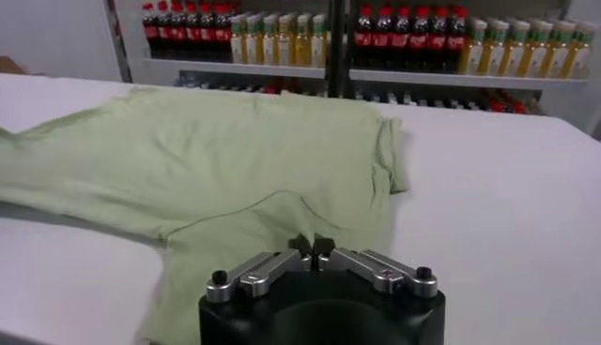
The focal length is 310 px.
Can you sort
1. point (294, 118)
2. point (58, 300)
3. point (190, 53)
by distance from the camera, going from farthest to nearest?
point (190, 53) > point (294, 118) > point (58, 300)

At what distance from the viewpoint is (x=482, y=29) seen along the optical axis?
1161 millimetres

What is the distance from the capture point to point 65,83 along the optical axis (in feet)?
2.412

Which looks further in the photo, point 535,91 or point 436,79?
point 535,91

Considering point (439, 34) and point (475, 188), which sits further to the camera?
point (439, 34)

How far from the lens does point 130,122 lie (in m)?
0.533

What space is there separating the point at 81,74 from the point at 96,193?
2.537m

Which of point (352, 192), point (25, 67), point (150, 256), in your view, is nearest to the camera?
point (150, 256)

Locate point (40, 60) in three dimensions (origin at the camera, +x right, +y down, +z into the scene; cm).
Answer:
(-197.1, -85.1, 228.8)

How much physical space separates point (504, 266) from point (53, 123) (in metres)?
0.669

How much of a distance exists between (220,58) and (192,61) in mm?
126

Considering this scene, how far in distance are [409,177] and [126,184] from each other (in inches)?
13.98

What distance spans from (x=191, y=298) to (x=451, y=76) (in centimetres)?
128.5

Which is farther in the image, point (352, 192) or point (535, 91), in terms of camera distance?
point (535, 91)

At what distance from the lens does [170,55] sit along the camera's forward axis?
57.33 inches

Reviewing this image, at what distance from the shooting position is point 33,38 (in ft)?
7.251

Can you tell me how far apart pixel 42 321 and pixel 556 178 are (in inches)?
22.19

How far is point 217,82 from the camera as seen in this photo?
65.45 inches

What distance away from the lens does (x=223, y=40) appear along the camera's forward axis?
1377mm

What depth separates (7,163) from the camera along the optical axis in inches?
15.89

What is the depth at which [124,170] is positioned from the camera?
1.308 ft

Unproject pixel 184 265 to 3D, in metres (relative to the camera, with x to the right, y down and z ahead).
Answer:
(-0.104, 0.080, 0.268)

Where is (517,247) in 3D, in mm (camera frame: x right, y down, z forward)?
(207, 72, 295)
